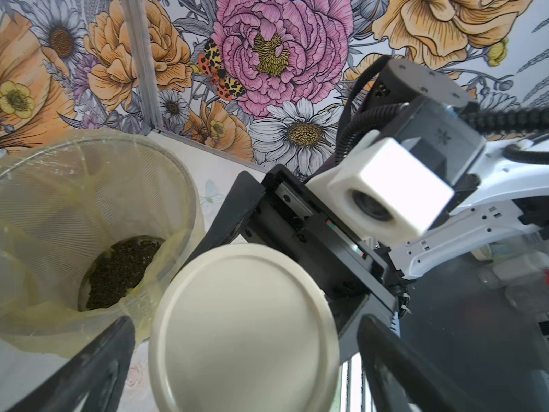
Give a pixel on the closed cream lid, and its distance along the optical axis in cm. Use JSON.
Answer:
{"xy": [244, 328], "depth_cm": 9.4}

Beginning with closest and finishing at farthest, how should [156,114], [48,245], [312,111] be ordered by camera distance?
[48,245]
[312,111]
[156,114]

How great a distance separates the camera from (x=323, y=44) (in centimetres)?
53.9

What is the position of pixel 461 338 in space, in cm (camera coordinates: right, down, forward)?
(44.2, 29.7, 61.7)

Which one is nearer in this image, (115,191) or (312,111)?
(115,191)

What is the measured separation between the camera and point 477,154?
0.321 feet

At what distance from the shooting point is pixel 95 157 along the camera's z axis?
13.05 inches

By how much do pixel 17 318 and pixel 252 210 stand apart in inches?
9.50

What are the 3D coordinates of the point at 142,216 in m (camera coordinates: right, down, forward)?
(-0.278, 0.021, 0.458)

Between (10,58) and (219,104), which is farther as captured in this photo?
(219,104)

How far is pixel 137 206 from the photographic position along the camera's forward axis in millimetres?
429

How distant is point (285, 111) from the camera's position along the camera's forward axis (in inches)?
26.53

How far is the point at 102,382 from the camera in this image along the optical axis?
74 mm

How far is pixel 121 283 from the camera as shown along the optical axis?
0.462 metres

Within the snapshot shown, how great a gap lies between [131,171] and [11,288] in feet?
0.673

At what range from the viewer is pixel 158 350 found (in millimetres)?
88

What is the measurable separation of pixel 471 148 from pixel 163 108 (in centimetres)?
86.1

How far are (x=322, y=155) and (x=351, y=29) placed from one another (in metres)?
0.317
